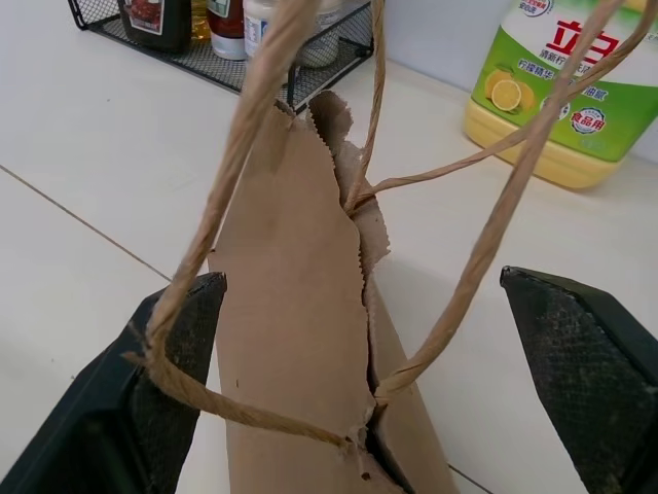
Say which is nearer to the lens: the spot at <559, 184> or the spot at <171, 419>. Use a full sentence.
Between the spot at <559, 184> and the spot at <171, 419>, the one more in the foreground is the spot at <171, 419>.
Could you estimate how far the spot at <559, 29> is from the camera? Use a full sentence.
The spot at <559, 29> appears at a camera distance of 11.9 inches.
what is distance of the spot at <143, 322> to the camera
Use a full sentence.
From the viewpoint of this photo, the spot at <143, 322> is 2.8 inches away.
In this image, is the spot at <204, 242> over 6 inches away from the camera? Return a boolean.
false
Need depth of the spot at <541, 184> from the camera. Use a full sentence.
The estimated depth of the spot at <541, 184> from the camera is 14.8 inches.
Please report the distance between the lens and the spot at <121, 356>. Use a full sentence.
The image puts the spot at <121, 356> at a depth of 2.5 inches.
